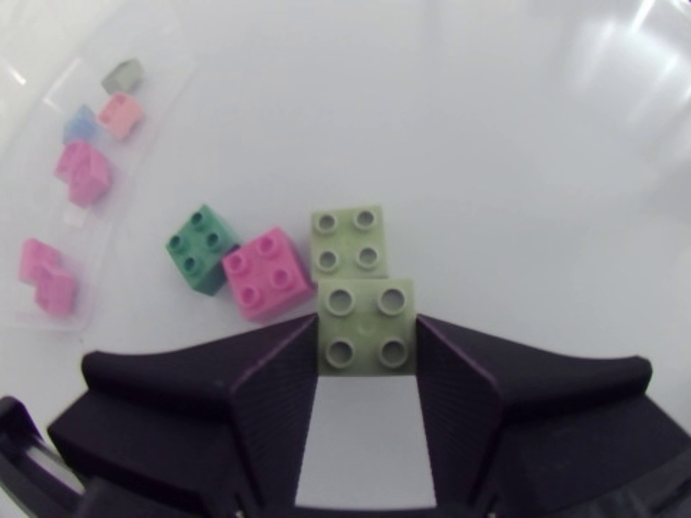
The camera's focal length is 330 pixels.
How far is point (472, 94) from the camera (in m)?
0.178
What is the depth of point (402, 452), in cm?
11.8
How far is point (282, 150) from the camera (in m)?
0.176
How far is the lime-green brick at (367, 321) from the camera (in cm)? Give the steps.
True span ≈ 3.1 cm
Opposite edges: (367, 279), (367, 374)
Apparent span = 374 - 279 = 95 px
Depth = focal length * true span / apparent span = 330 * 3.1 / 95 = 10.8 cm
